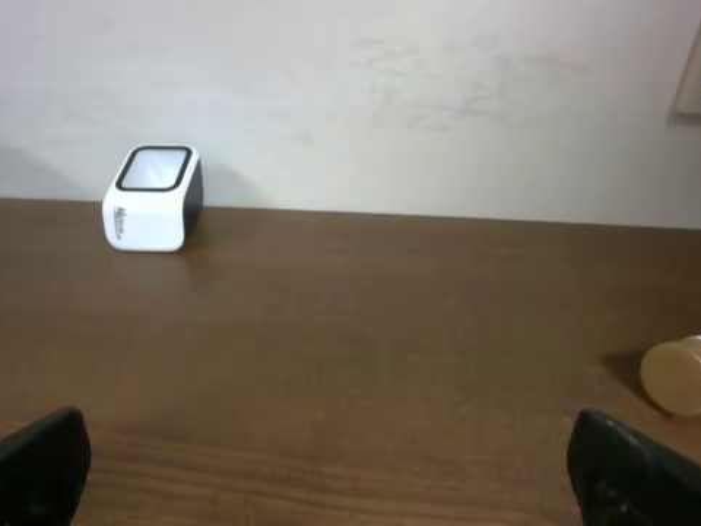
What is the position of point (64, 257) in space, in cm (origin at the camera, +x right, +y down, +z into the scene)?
(-31.6, -0.6, 50.3)

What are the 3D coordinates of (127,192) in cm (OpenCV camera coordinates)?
(-24.4, -7.8, 50.4)

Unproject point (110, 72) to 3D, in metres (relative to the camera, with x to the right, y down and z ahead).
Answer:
(-0.298, -0.236, 0.566)

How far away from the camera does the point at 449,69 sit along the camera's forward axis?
1.807 ft

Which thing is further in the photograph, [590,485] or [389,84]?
[389,84]

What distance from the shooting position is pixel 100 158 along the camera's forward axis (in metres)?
0.619

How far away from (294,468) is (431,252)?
0.321 m

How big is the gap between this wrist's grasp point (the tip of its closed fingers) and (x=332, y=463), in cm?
21.9

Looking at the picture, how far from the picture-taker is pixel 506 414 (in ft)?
1.106

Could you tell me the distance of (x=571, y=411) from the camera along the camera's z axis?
0.342m

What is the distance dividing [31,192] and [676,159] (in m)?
0.847

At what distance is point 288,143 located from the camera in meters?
0.600

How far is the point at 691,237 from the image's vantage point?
2.006 feet

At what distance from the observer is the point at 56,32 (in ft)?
1.795

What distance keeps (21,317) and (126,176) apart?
197 millimetres

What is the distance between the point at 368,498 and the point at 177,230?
0.355 m

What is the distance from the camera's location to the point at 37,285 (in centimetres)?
45.4

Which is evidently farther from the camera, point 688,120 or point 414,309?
point 688,120

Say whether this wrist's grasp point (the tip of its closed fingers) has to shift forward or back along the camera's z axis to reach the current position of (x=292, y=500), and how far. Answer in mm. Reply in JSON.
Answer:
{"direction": "forward", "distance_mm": 176}

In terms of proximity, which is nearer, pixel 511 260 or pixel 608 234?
pixel 511 260

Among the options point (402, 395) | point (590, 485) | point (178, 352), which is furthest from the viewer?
point (178, 352)

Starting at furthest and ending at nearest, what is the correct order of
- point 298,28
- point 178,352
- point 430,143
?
point 430,143 → point 298,28 → point 178,352

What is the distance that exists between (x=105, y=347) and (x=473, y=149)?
464 millimetres

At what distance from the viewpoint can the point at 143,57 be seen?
55.7 cm

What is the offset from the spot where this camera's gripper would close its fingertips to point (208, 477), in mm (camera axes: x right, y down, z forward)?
(-80, 95, 185)

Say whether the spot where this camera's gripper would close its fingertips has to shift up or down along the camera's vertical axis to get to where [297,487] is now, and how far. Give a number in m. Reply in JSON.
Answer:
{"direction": "down", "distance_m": 0.098}

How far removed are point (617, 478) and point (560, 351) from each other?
346 millimetres
